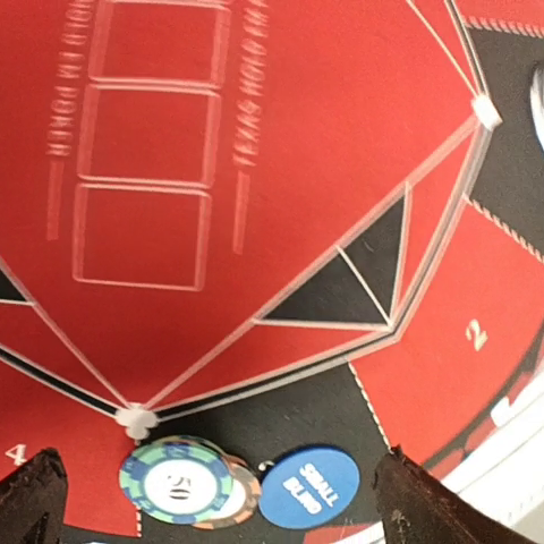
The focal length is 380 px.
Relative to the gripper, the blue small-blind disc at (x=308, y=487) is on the right.
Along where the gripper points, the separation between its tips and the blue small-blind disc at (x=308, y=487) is 1.5 inches.
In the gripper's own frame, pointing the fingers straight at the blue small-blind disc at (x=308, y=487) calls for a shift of 1.6 inches to the right and 2.4 inches down.
